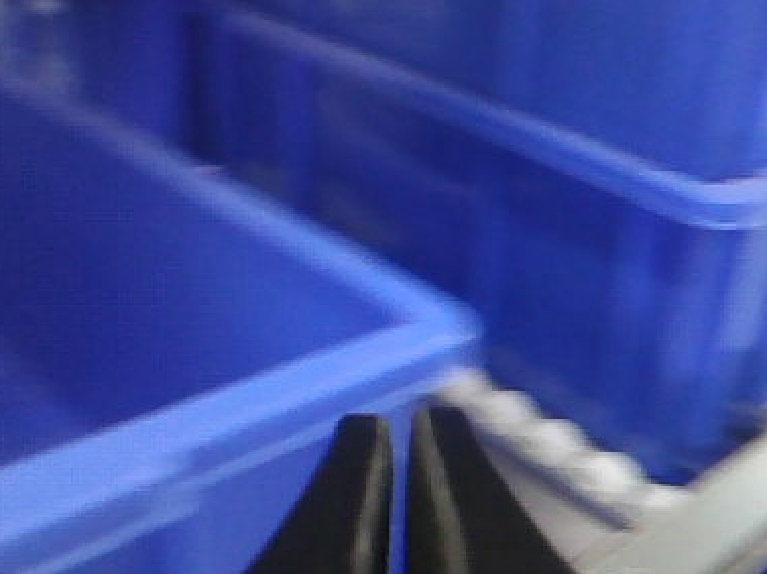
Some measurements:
<question>Tool tip moves 16 centimetres along its heading. Still short of the blue plastic container located at (72,363) afterwards? Return JSON.</question>
<answer>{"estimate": true}</answer>
<question>Tell me which way, left or right, the TCP should go for the blue plastic container located at (72,363). Return JSON.</question>
<answer>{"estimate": "left"}</answer>
<question>Approach-axis distance from fingertips to the blue box located at (656,302), please. (in cm) Return JSON.</question>
<answer>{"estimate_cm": 34.9}</answer>
<question>Looking at this frame, should the TCP go left to align with the blue box located at (656,302)? Return JSON.</question>
<answer>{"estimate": false}</answer>
